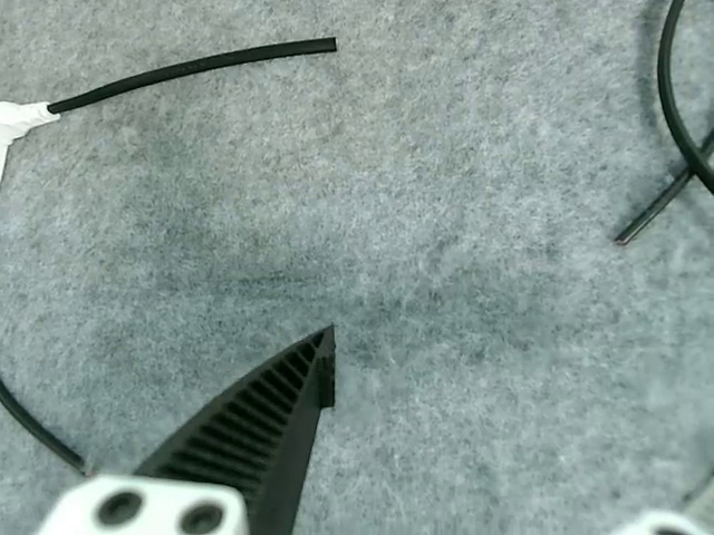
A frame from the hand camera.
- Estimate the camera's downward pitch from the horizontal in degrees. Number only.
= 70
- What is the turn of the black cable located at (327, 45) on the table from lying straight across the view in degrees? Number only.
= 7
